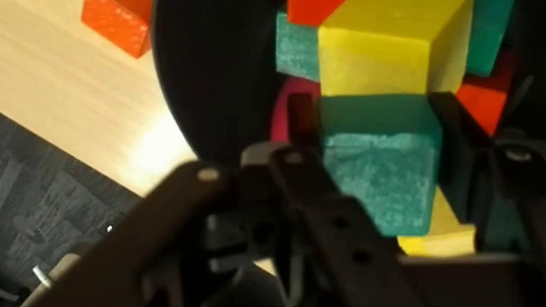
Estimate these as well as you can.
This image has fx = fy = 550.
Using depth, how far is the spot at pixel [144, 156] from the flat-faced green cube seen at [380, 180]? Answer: 258 millimeters
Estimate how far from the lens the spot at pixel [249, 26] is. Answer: 241 millimeters
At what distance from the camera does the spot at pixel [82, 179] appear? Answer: 2313 millimeters
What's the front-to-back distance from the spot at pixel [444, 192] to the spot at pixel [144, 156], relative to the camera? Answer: 221 millimeters
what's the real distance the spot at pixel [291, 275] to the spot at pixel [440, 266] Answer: 29 millimeters
